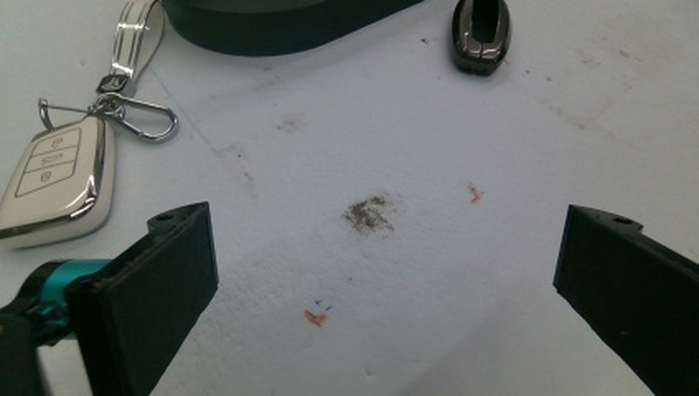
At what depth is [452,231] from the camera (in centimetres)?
16.7

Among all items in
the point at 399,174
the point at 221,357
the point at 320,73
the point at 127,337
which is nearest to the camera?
the point at 127,337

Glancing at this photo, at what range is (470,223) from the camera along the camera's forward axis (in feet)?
0.558

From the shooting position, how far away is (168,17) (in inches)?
9.85

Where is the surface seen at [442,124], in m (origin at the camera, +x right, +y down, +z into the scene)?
(0.055, -0.042, 0.208)

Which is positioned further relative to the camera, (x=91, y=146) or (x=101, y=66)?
(x=101, y=66)

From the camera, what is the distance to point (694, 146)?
205 millimetres

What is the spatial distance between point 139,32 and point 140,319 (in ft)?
0.736

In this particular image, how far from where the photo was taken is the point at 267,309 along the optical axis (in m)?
0.143

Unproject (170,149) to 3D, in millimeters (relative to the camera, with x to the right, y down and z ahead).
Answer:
(-95, -25, 190)

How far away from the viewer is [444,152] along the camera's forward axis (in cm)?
19.6

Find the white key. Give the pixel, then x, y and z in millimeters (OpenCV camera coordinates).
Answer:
(51, 187), at (-129, -4, 155)

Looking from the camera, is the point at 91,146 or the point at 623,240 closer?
the point at 623,240

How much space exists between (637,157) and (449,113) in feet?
0.348

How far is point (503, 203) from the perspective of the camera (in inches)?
6.98

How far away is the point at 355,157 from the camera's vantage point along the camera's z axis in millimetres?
191

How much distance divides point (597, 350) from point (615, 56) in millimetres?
224

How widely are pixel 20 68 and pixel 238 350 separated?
0.773 ft
